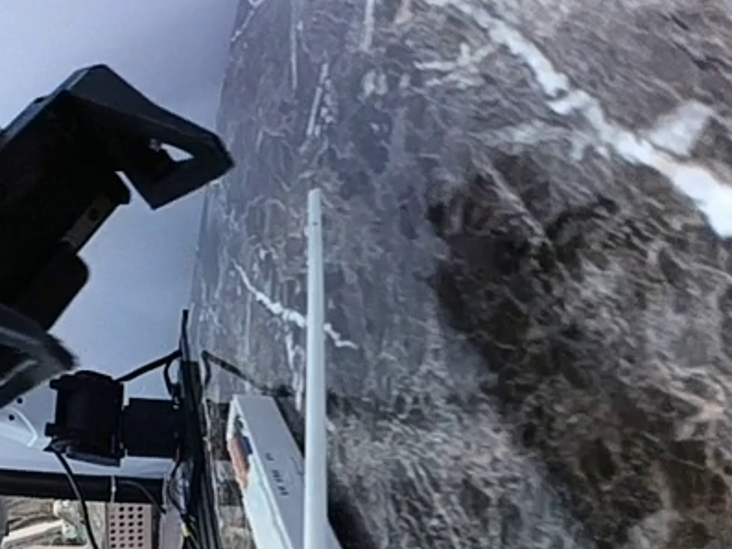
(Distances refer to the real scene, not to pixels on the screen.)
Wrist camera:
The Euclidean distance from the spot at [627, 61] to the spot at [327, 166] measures 17.8 centimetres.
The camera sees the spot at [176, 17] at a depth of 67.3 centimetres.
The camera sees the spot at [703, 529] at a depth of 7.9 centimetres.
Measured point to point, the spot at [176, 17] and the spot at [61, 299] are 54.7 centimetres apart.
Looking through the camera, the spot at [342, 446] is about 21.9 centimetres away.
